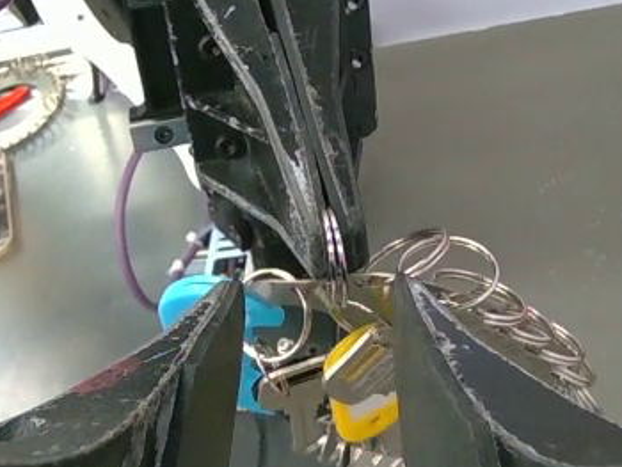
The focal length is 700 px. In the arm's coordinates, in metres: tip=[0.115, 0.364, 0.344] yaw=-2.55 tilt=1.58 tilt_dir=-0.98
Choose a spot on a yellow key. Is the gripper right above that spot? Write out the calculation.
Yellow key: pixel (358, 421)
Going straight down, the gripper lands at: (363, 395)
Gap right in the picture ≈ -0.003 m
Gap up in the picture ≈ -0.006 m
Picture right, in the arm's axes = (cos(yaw), sin(yaw)) = (cos(-2.55), sin(-2.55)) = (-0.830, -0.558)
Picture up, in the arm's axes = (-sin(yaw), cos(yaw)) = (0.558, -0.830)
Move = gap right × picture right + gap up × picture up = -0.003 × (-0.830, -0.558) + (-0.006) × (0.558, -0.830) = (-0.001, 0.007) m
Goal = tip + move = (0.115, 0.364) + (-0.001, 0.007) = (0.114, 0.371) m
Distance to move = √((-0.001)² + 0.007²) = 0.007 m
Lined up (within 0.02 m)? 0.007 < 0.02, so yes
